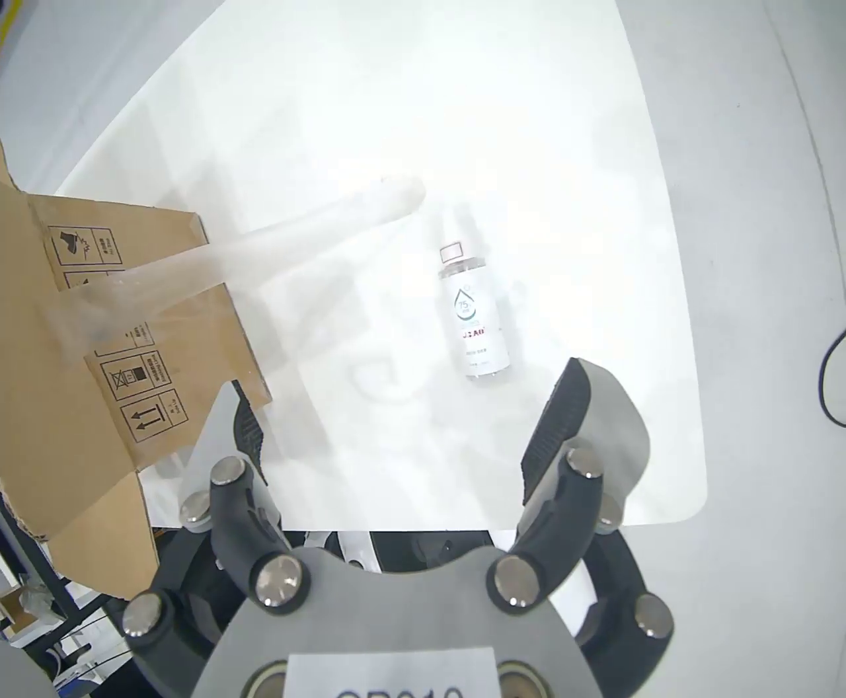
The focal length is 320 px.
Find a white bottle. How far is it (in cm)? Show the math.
Pixel: (465, 277)
Edges: (447, 213), (491, 374)
Span in the image = √((491 − 447)² + (374 − 213)²) = 167 px
True span ≈ 13.5 cm
Distance = focal length × true span ÷ span in the image = 320 × 13.5 ÷ 167 = 25.9 cm
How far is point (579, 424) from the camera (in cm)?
8.1
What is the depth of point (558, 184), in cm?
24.1
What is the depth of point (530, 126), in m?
0.24
